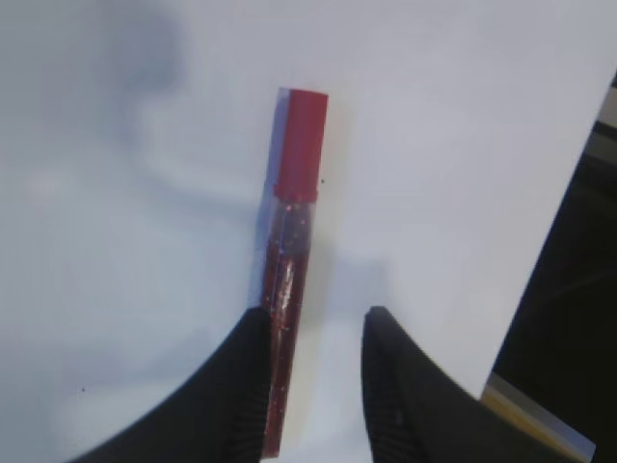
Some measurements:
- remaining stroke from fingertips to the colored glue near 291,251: 32 millimeters.
